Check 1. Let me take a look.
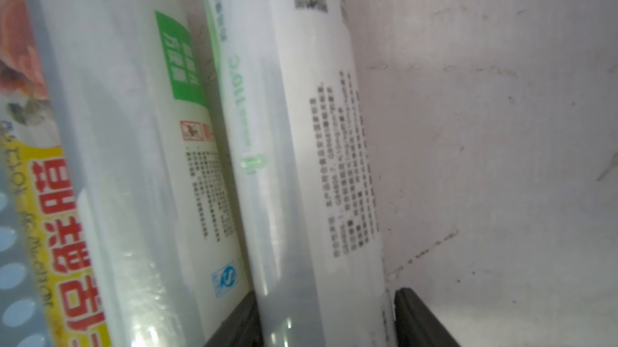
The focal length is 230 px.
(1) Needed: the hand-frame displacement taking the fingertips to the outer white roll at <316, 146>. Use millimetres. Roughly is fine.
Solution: The hand-frame displacement from the fingertips to the outer white roll at <316, 146> is 4 millimetres to the left, 63 millimetres up and 1 millimetre forward.
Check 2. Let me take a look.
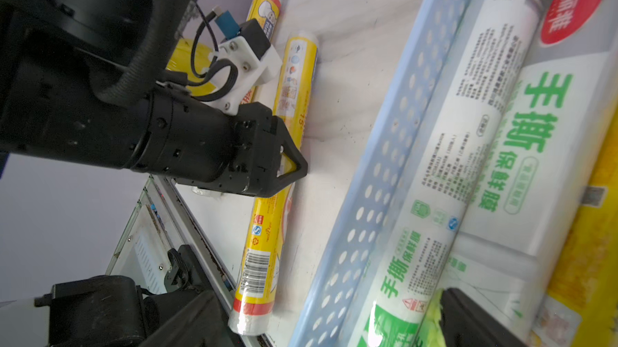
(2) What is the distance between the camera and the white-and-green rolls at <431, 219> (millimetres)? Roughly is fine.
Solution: The scene depth at the white-and-green rolls at <431, 219> is 150 millimetres.
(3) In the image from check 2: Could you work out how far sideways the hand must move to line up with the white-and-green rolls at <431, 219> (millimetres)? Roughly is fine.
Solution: The left-right offset of the white-and-green rolls at <431, 219> with respect to the end effector is 65 millimetres to the right.
